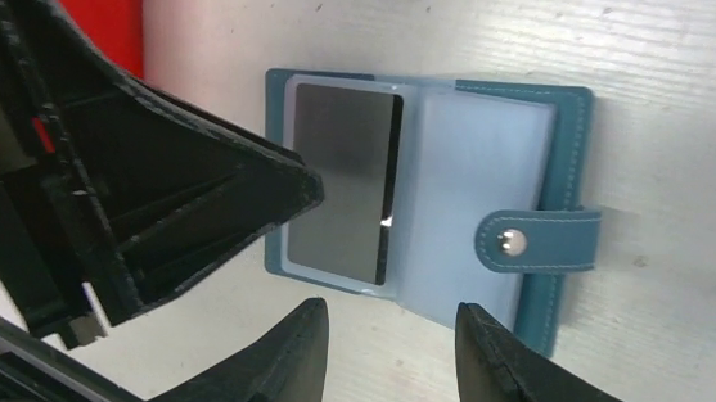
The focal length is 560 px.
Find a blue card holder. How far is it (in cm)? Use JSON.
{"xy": [486, 253], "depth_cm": 18.7}
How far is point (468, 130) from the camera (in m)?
0.221
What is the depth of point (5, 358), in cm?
42.5
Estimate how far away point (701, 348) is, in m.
0.217
